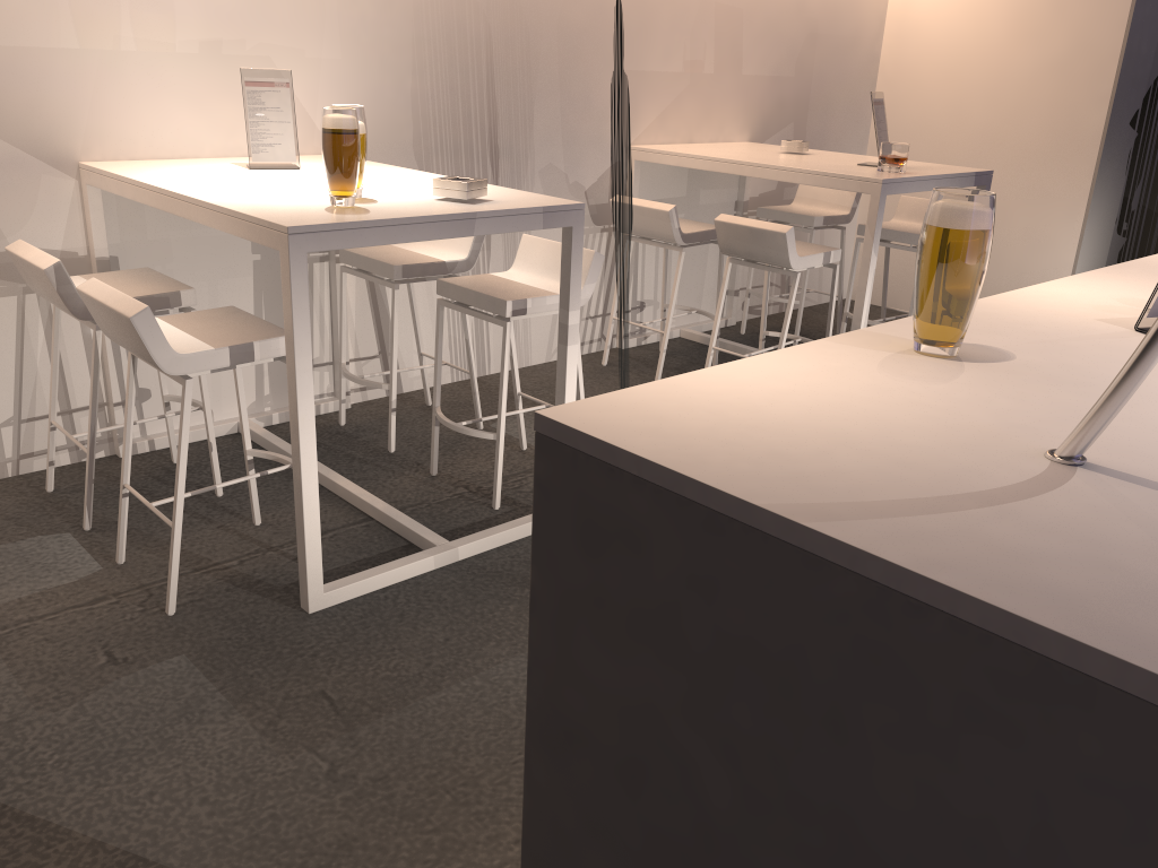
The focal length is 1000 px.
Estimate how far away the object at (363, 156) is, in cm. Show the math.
Edges: (338, 103), (361, 195)
Actual span ≈ 27.5 cm
Apparent span = √((361 − 338)² + (195 − 103)²) = 95 px
Distance = focal length × actual span / apparent span = 1000 × 27.5 / 95 = 289.5 cm
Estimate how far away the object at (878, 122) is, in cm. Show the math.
Edges: (872, 91), (879, 154)
Actual span ≈ 30.2 cm
Apparent span = √((879 − 872)² + (154 − 91)²) = 63 px
Distance = focal length × actual span / apparent span = 1000 × 30.2 / 63 = 479.4 cm
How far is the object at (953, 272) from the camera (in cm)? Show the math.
Edges: (964, 188), (938, 354)
Actual span ≈ 25.9 cm
Apparent span = √((964 − 938)² + (354 − 188)²) = 168 px
Distance = focal length × actual span / apparent span = 1000 × 25.9 / 168 = 154.2 cm
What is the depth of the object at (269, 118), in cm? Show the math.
Edges: (265, 68), (274, 168)
Actual span ≈ 35.1 cm
Apparent span = √((274 − 265)² + (168 − 68)²) = 100 px
Distance = focal length × actual span / apparent span = 1000 × 35.1 / 100 = 351.0 cm
